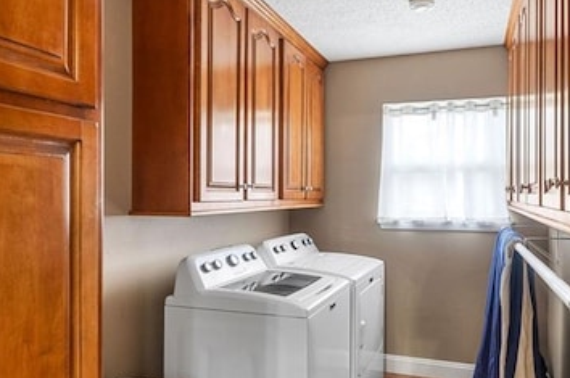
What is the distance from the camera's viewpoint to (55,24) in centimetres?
91

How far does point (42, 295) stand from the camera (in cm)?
88

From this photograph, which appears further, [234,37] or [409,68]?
[409,68]

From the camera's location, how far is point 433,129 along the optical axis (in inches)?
125

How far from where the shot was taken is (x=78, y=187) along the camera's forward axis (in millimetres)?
956

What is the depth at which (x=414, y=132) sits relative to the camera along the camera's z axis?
3240mm

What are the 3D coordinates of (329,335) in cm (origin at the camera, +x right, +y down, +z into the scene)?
(22, 68, 208)

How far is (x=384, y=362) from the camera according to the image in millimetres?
3152

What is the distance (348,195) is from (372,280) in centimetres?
84

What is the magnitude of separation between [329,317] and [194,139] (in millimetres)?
1017

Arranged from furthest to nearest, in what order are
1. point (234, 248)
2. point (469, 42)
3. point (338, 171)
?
1. point (338, 171)
2. point (469, 42)
3. point (234, 248)

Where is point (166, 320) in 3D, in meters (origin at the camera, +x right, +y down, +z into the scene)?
(-0.52, 0.60, 2.10)

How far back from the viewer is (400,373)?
3267 mm

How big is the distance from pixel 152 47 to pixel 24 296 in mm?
1392

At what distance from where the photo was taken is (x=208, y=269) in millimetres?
2150

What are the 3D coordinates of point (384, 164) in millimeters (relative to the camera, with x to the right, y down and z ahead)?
(764, -184, 3312)

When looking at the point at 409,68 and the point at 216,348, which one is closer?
the point at 216,348

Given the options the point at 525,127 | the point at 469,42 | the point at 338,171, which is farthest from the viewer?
the point at 338,171

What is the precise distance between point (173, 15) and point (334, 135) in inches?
71.9

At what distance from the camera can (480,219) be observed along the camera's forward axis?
3.02 m

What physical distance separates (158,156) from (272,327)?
2.85ft

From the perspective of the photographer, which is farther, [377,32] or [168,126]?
[377,32]

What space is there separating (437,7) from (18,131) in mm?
2201
